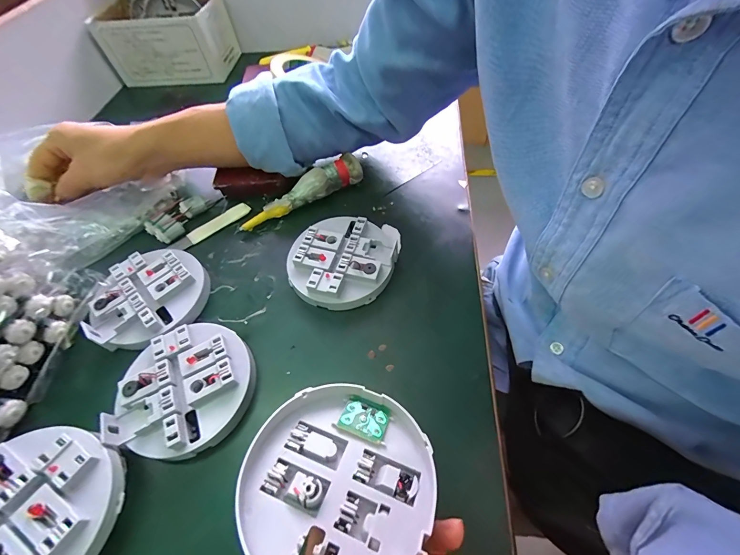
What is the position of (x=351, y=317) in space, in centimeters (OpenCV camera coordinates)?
(-1.7, 3.7, 30.3)

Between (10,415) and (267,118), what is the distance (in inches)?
13.13

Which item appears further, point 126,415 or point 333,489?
point 126,415

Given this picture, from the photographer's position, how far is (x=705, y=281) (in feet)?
0.476

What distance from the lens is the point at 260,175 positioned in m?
0.376

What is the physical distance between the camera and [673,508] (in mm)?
171

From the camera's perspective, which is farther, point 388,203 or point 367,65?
point 388,203

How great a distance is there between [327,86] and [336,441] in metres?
0.333

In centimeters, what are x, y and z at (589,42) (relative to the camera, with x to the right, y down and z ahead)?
(11.1, -11.9, 16.6)

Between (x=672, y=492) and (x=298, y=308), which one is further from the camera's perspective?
(x=298, y=308)

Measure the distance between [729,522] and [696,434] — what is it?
0.330 feet

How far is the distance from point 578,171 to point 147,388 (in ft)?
1.085

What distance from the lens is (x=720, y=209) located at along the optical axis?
0.441 ft

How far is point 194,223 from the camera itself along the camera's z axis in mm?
381

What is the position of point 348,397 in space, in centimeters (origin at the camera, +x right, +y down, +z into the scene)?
(-1.4, 8.2, 22.2)

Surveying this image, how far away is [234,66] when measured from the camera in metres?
0.604

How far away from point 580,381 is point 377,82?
320 mm

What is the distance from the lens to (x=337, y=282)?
0.296 metres

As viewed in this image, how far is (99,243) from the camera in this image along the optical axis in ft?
1.130

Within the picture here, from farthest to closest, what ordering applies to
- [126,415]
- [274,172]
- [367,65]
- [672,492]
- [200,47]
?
[200,47]
[274,172]
[367,65]
[126,415]
[672,492]

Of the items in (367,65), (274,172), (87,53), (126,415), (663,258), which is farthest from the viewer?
(87,53)

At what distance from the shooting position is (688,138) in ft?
0.447

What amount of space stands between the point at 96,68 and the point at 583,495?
971 millimetres
